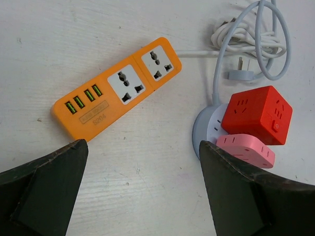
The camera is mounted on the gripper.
Query: What distance is the orange power strip near (117, 89) from the camera at?
Result: 0.217 m
Query: farther from camera: the spot at pixel (292, 47) than the spot at pixel (171, 133)? Answer yes or no.
Result: Yes
Query: please estimate depth for the spot at pixel (120, 92)
Result: 0.218 m
Query: Quick one: depth of the spot at pixel (145, 195)?
Result: 0.259 m
Query: Checking: how far is the spot at pixel (156, 59) from my camera right now?
Result: 0.246 m
Query: Do you think the spot at pixel (123, 155) or the spot at pixel (303, 86) is closer to the camera?
Result: The spot at pixel (123, 155)
